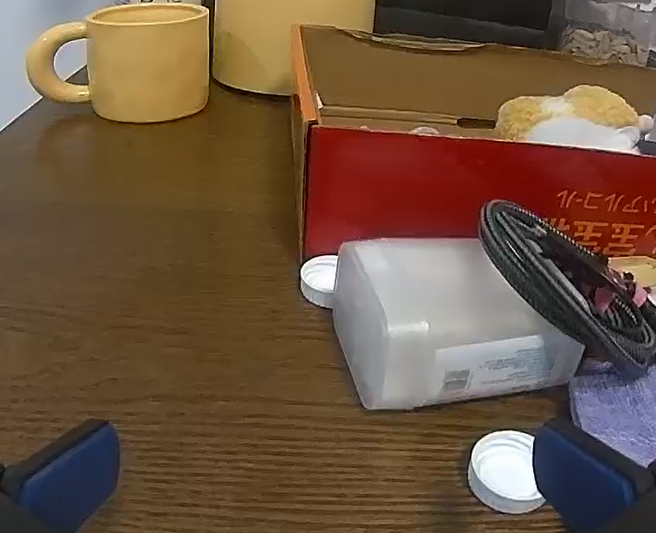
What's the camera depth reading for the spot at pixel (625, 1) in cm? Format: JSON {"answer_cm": 56.8}
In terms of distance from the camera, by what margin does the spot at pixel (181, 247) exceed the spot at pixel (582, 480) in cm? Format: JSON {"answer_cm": 20.2}
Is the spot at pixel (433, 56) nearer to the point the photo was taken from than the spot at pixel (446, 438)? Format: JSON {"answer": false}
